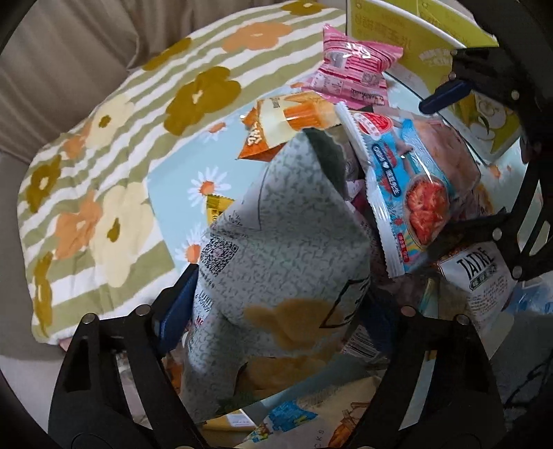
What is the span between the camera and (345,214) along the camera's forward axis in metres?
0.063

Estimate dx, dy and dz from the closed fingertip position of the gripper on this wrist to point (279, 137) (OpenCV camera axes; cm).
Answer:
(0.2, -9.3, 2.9)

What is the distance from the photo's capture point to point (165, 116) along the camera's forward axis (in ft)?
1.829

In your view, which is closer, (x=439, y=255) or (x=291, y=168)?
(x=291, y=168)

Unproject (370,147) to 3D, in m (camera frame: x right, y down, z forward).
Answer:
(0.061, -0.042, 0.127)

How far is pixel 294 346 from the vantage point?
7.6 centimetres

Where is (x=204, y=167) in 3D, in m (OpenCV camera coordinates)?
(-0.089, -0.053, 0.246)

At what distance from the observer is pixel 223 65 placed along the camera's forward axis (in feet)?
2.000

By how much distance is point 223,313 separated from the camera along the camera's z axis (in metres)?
0.075

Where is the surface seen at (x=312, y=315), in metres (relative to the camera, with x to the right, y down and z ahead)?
(0.013, 0.037, 0.069)

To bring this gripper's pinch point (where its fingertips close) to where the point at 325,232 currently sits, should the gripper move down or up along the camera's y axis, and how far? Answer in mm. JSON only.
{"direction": "up", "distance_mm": 28}

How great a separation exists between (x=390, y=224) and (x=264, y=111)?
0.439 feet

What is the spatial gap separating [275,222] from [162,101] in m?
0.783

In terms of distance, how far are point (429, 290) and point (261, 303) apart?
0.130 metres

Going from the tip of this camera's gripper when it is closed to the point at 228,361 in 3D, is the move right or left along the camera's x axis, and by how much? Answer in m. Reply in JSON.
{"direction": "left", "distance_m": 0.021}

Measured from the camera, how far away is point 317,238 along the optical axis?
0.068m

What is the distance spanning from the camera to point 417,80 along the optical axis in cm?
21.6

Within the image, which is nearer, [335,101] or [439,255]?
[439,255]

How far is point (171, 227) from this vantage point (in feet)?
0.738

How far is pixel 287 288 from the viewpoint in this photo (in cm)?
6.9

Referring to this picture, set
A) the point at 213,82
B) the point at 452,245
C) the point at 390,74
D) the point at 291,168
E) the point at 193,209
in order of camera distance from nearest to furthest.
the point at 291,168 < the point at 452,245 < the point at 193,209 < the point at 390,74 < the point at 213,82

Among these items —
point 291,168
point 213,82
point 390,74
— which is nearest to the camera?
point 291,168

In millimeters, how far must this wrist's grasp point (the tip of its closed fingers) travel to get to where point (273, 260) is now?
61

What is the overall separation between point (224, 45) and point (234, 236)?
93.1 cm

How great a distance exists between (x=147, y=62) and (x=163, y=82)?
0.462 m

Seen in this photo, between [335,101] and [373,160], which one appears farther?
[335,101]

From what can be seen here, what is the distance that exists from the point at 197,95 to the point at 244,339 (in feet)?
2.236
